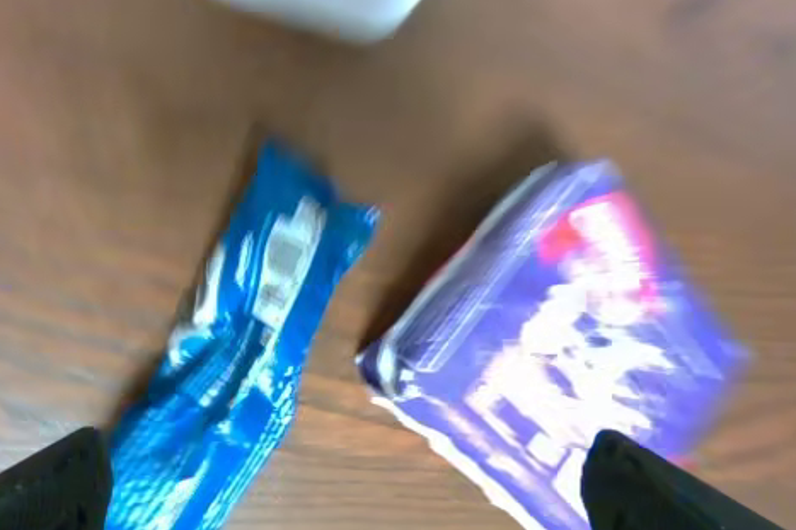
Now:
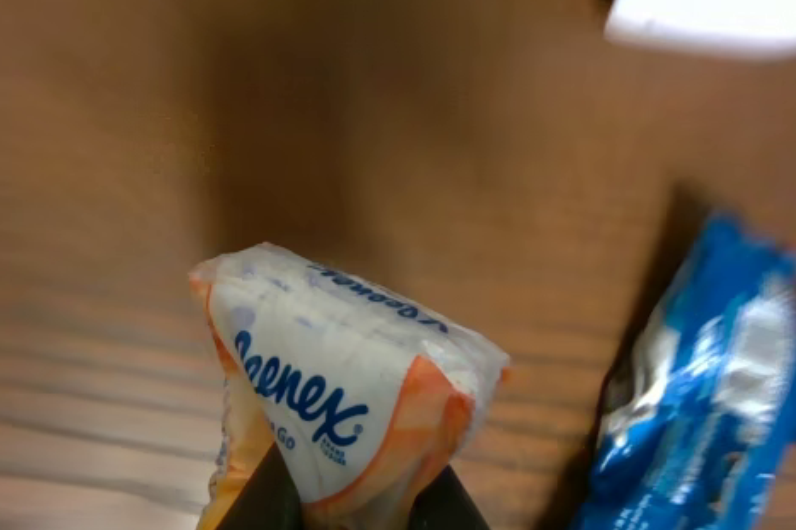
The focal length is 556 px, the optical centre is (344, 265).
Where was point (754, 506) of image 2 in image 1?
[275, 411]
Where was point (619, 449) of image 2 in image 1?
[170, 361]
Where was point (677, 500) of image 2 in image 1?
[203, 402]
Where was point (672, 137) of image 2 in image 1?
[261, 97]
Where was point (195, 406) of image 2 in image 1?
out of view
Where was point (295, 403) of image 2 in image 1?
moved
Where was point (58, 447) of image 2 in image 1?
out of view
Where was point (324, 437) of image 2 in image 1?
moved
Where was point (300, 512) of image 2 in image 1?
on the gripper
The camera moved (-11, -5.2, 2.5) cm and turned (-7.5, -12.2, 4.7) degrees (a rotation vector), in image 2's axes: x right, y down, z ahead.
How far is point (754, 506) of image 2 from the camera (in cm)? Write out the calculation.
Same point in image 1: (275, 411)
Lens distortion: small
Corrected for the turn = (275, 411) rotated by (7.5, 12.2, -4.7) degrees = (403, 335)
Disparity in x = 403 − 754 = -351 px
Pixels from centre = 403 − 344 = 59 px
Depth = (focal length × move right − pixels from centre × move ahead) / disparity = (556 × (-11) − 59 × 2.5) / (-351) = (-6116 − 147.5) / (-351) = -6263.5 / (-351) = 17.8 cm
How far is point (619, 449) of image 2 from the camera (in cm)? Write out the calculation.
Same point in image 1: (170, 361)
Lens distortion: small
Corrected for the turn = (170, 361) rotated by (7.5, 12.2, -4.7) degrees = (300, 293)
Disparity in x = 300 − 619 = -319 px
Pixels from centre = 300 − 344 = -44 px
Depth = (focal length × move right − pixels from centre × move ahead) / disparity = (556 × (-11) − (-44) × 2.5) / (-319) = (-6116 − (-110)) / (-319) = -6006 / (-319) = 18.8 cm
